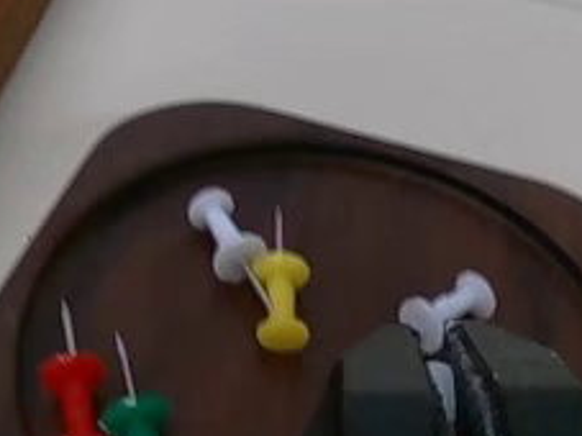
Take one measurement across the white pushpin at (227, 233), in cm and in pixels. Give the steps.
Actual span ≈ 1.9 cm
Edge pixels: (204, 187), (254, 286)
Apparent span = √((254 − 204)² + (286 − 187)²) = 111 px
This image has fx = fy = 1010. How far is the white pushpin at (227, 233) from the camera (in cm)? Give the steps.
Distance = focal length × actual span ÷ apparent span = 1010 × 1.9 ÷ 111 = 17.3 cm
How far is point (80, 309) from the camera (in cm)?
14.9
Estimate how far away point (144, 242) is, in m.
0.160
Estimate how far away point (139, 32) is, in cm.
21.0
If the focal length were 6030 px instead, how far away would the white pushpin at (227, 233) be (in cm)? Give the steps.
Distance = focal length × actual span ÷ apparent span = 6030 × 1.9 ÷ 111 = 103.2 cm
